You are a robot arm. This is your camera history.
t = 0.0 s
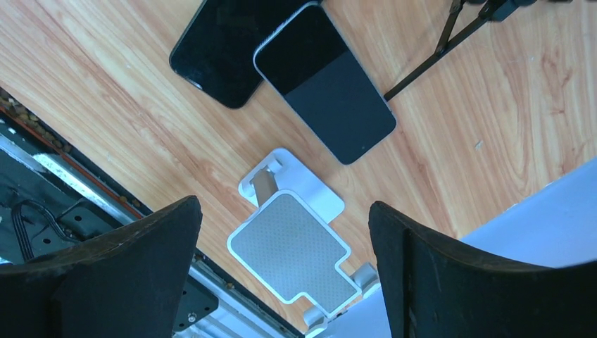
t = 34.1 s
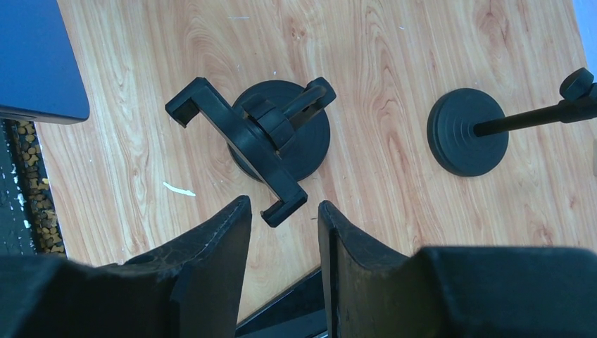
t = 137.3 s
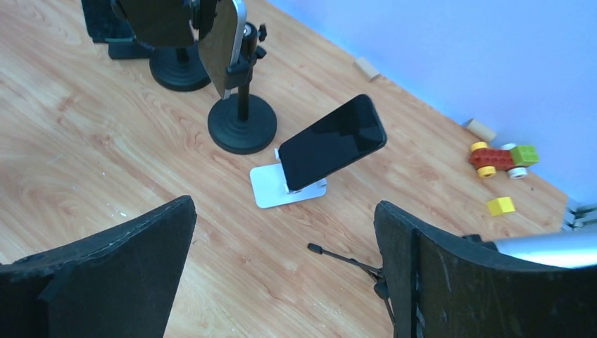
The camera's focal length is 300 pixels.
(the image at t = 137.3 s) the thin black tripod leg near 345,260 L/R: right
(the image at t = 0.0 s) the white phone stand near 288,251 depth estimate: 0.212 metres
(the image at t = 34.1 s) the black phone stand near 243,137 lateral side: left
